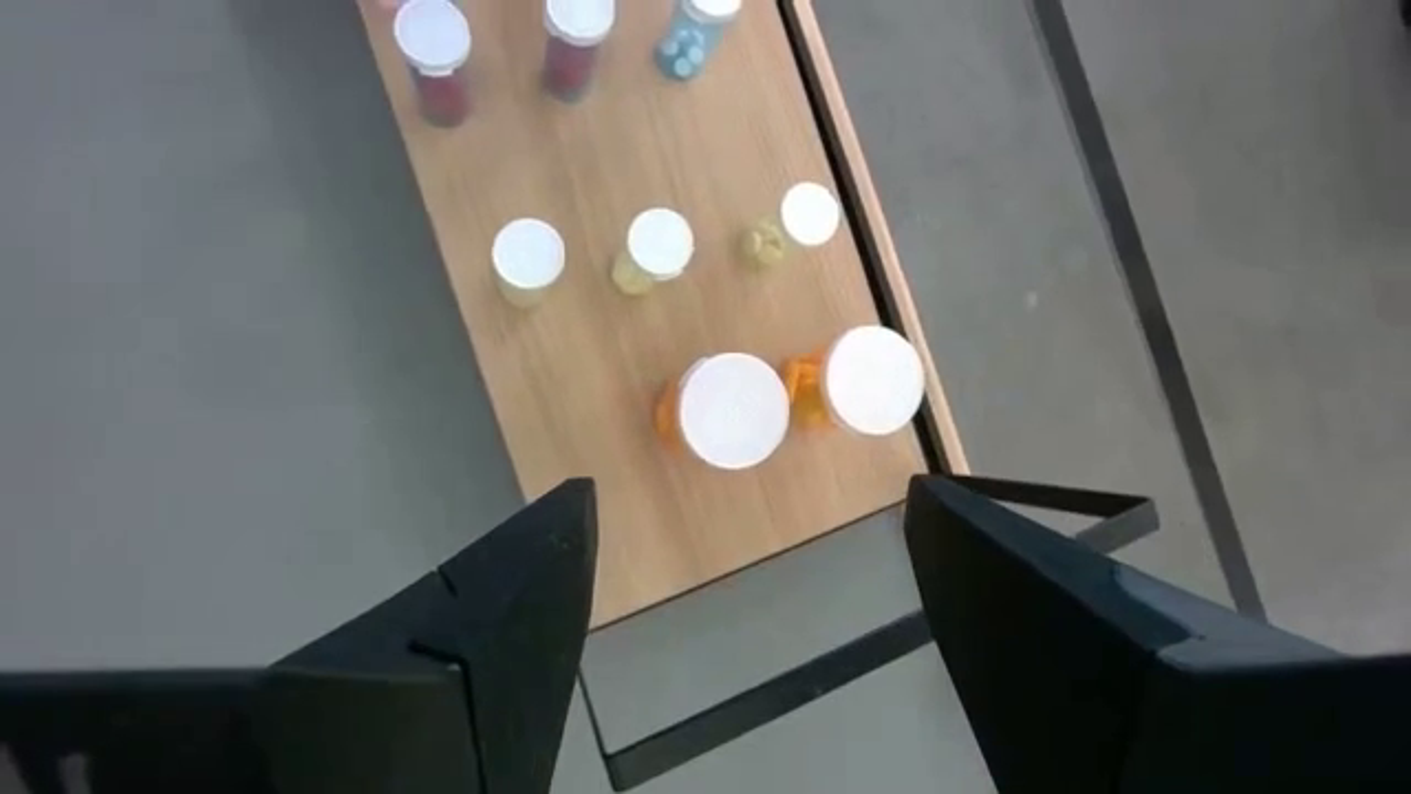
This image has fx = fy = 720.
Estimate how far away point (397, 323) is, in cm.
35.2
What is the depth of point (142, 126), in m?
0.33
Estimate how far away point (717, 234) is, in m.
0.35
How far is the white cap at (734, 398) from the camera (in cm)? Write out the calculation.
Physical size ≈ 4.4 cm
Opposite edges: (734, 353), (734, 468)
Apparent size = 468 - 353 = 115 px
Distance from the camera = focal length × physical size / apparent size = 720 × 4.4 / 115 = 27.5 cm
